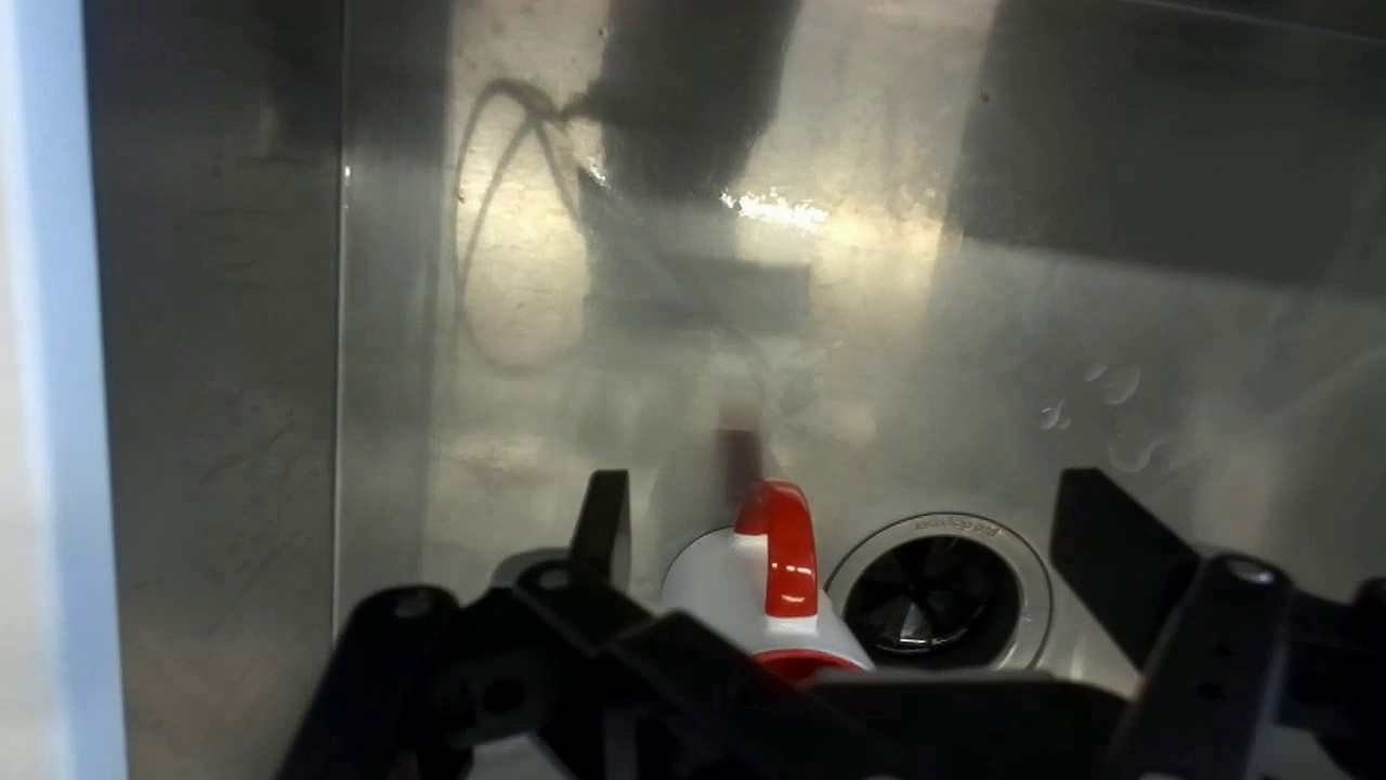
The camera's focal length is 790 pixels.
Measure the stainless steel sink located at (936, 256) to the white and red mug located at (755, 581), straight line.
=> Somewhere around 15.5 cm.
